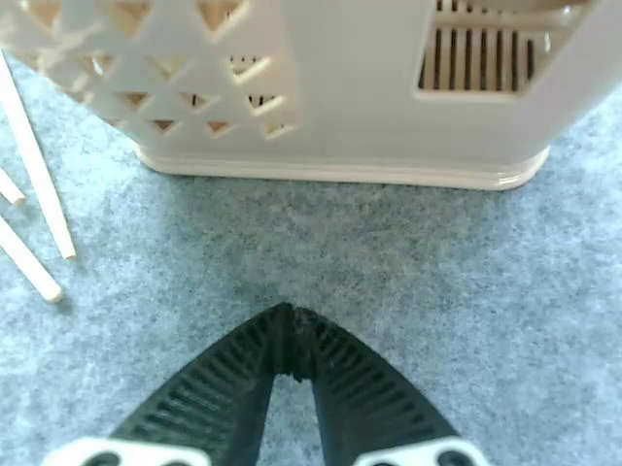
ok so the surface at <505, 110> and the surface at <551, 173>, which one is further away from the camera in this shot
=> surface at <551, 173>
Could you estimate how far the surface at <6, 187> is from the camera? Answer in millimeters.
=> 159
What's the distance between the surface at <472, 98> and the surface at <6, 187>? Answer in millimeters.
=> 161
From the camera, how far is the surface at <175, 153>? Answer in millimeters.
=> 145
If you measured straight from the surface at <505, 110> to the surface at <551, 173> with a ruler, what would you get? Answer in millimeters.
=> 60
